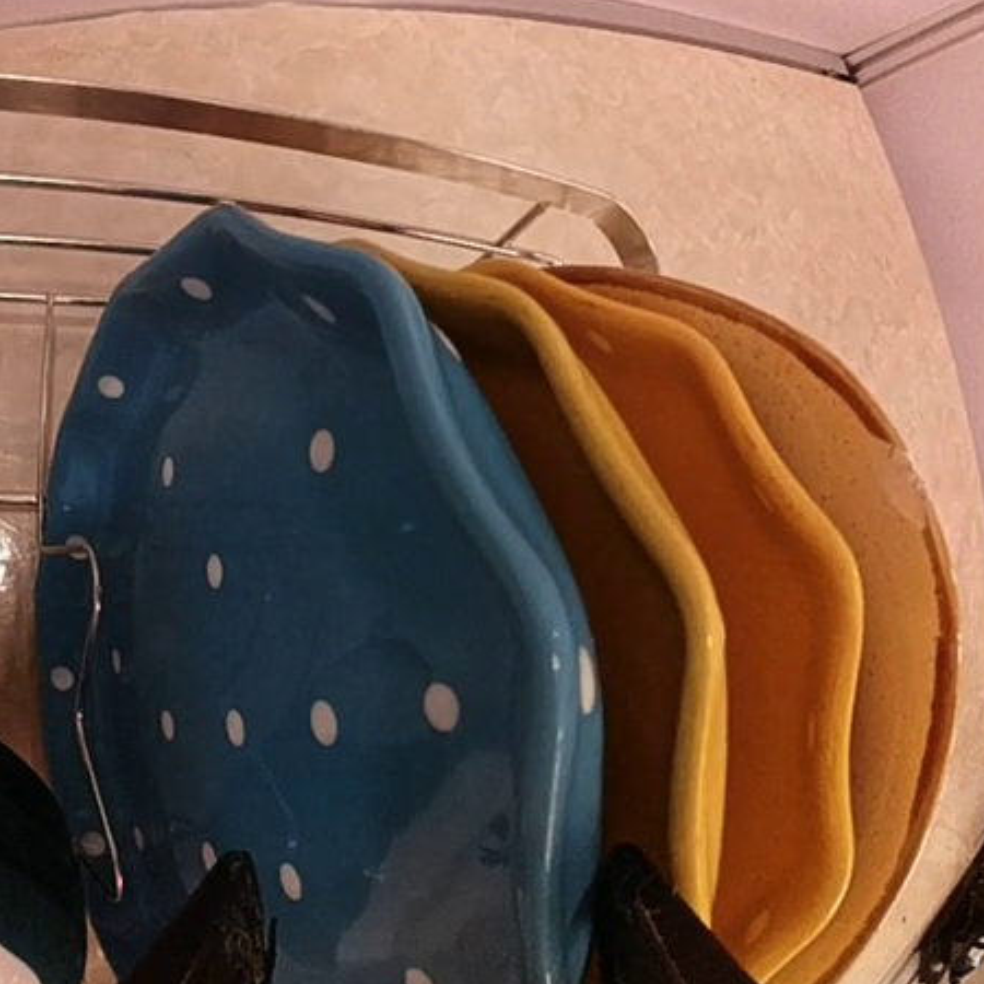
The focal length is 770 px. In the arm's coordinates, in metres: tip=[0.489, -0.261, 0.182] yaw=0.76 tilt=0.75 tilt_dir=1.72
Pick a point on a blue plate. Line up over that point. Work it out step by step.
Blue plate: at (340, 678)
Where the gripper would land: (427, 882)
Gap right in the image ≈ -0.003 m
Gap up in the image ≈ 0.026 m
Image right, in the arm's axes = (cos(yaw), sin(yaw)) = (cos(0.76), sin(0.76)) = (0.725, 0.689)
Image up, in the arm's axes = (-sin(yaw), cos(yaw)) = (-0.689, 0.725)
Move = gap right × image right + gap up × image up = -0.003 × (0.725, 0.689) + 0.026 × (-0.689, 0.725) = (-0.020, 0.017) m
Target = tip + move = (0.489, -0.261) + (-0.020, 0.017) = (0.469, -0.244) m
Distance to move = √((-0.020)² + 0.017²) = 0.026 m
Lined up before moving (within 0.02 m)? 0.026 ≥ 0.02, so no
